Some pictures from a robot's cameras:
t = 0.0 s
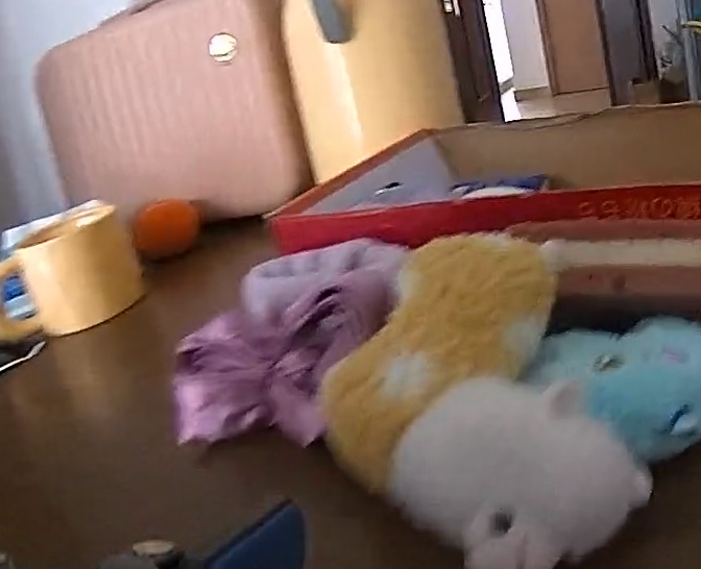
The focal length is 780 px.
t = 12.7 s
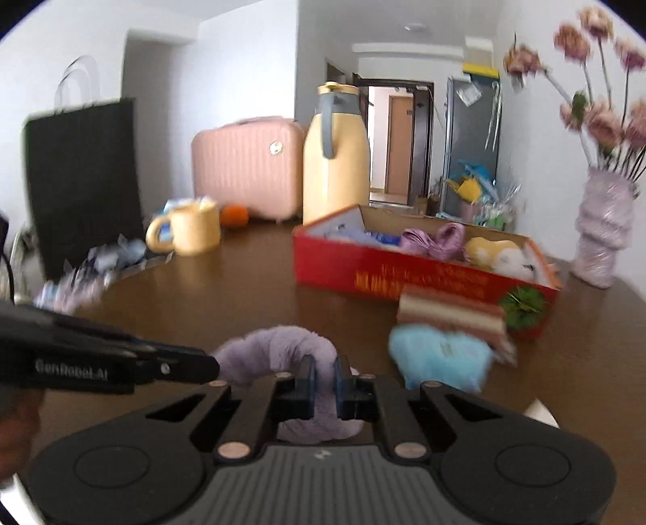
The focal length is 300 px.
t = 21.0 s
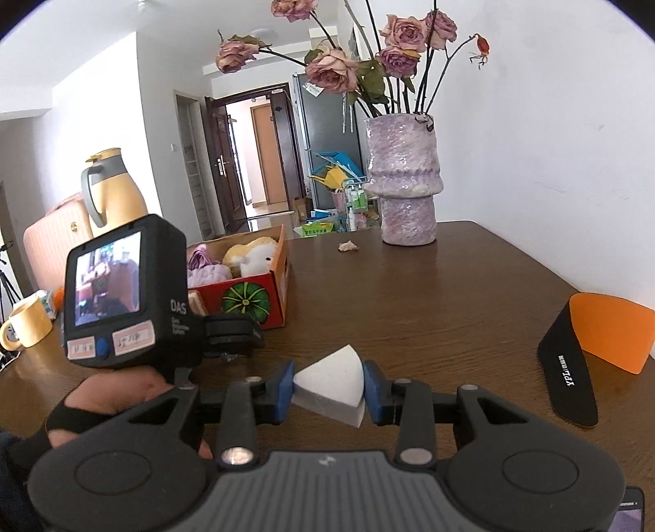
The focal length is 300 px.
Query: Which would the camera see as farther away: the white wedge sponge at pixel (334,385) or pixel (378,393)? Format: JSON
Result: {"estimate": "white wedge sponge at pixel (334,385)"}
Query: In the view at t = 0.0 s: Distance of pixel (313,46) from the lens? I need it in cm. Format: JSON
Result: {"estimate_cm": 63}
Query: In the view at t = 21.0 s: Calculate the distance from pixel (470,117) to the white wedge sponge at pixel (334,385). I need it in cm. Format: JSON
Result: {"estimate_cm": 68}
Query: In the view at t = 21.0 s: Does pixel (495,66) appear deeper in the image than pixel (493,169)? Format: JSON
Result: {"estimate": false}
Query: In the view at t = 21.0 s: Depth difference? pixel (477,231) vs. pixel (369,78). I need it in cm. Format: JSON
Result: {"estimate_cm": 19}
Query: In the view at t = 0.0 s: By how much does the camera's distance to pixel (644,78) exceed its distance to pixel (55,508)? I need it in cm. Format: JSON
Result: {"estimate_cm": 399}
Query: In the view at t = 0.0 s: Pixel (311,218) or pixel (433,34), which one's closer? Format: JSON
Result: {"estimate": "pixel (311,218)"}
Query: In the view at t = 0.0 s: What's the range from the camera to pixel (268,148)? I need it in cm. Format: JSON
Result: {"estimate_cm": 73}
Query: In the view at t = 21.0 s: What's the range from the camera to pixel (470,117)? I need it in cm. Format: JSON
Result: {"estimate_cm": 54}
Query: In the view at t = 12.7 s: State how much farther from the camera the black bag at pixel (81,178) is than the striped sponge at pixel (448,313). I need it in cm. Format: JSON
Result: {"estimate_cm": 15}
